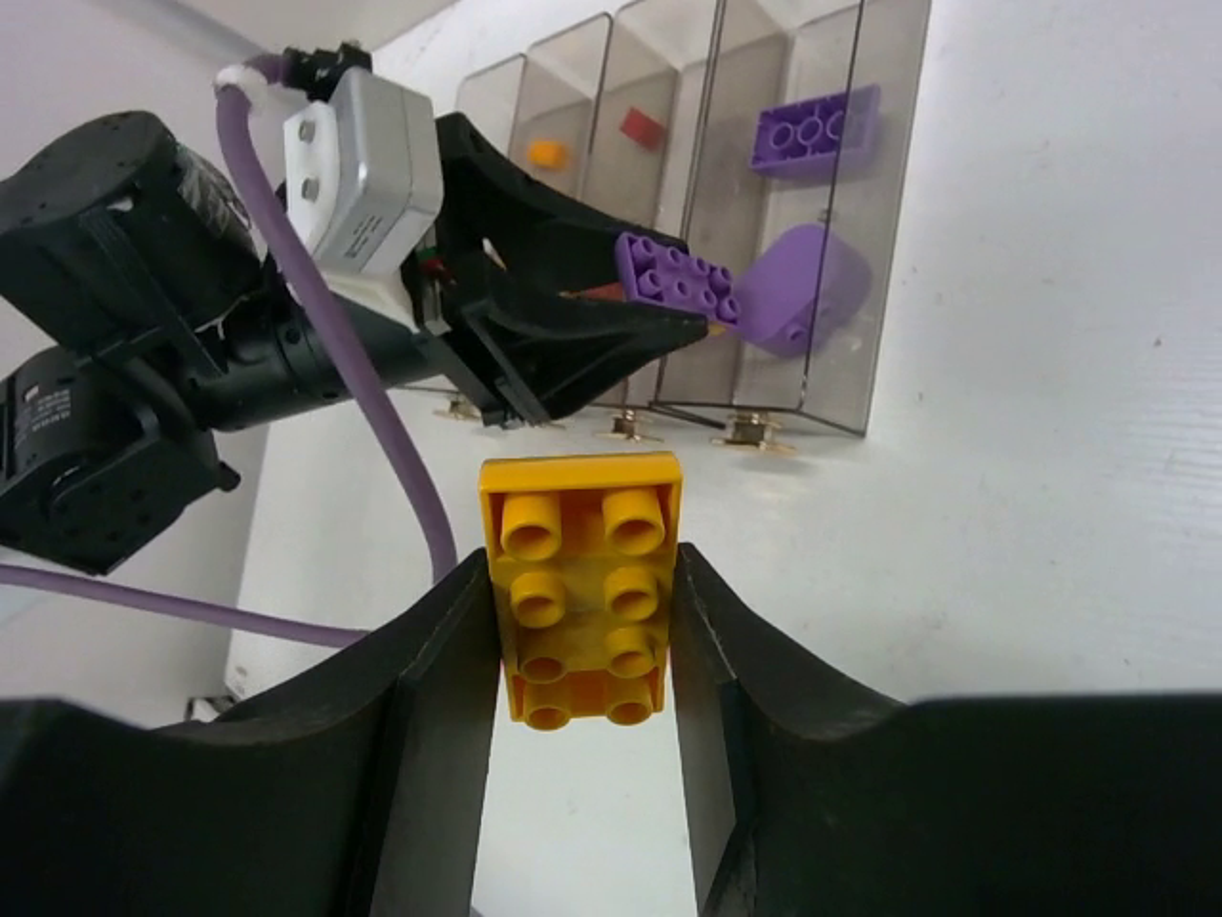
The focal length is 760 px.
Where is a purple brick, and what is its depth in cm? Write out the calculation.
Location: (799, 134)
Edges: (752, 154), (875, 127)
Apparent size = √((875 − 752)² + (154 − 127)²) = 126 px
Physical size ≈ 6.0 cm
Distance from the camera = focal length × physical size ÷ apparent size = 760 × 6.0 ÷ 126 = 36.2 cm
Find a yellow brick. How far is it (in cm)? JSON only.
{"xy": [579, 526], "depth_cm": 12.8}
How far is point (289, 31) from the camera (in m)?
0.782
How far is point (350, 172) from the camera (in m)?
0.190
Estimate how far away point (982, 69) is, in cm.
33.1
